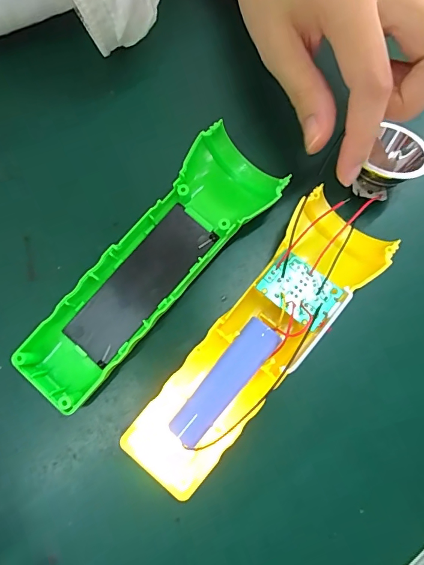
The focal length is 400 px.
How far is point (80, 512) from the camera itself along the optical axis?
0.202 meters

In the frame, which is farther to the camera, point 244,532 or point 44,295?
point 44,295

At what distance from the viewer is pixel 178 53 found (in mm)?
249

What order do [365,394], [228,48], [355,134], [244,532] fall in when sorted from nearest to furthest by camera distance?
[355,134], [244,532], [365,394], [228,48]

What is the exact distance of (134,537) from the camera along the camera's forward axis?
200mm

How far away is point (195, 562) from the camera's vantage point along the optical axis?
0.197 m

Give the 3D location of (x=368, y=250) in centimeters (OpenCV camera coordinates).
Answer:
(8.2, -1.7, 21.3)

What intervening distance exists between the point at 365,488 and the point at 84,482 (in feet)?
0.469

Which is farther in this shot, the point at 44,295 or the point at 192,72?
the point at 192,72

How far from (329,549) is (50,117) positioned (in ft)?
0.929

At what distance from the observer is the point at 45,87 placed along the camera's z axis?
248 millimetres

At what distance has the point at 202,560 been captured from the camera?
7.78 inches

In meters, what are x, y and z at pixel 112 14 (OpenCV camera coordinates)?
(-0.048, -0.130, 0.196)

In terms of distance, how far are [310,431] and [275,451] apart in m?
0.021

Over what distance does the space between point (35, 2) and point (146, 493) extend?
25.8cm

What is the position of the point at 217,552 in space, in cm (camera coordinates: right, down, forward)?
(0.3, 13.2, 19.8)

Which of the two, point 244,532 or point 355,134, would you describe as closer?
point 355,134

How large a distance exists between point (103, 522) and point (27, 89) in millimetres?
250

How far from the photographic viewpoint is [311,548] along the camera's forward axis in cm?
20.0

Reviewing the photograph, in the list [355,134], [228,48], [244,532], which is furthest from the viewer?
[228,48]

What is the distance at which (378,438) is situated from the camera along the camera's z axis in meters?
0.213

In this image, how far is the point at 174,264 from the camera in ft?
1.314

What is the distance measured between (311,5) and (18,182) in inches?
7.05
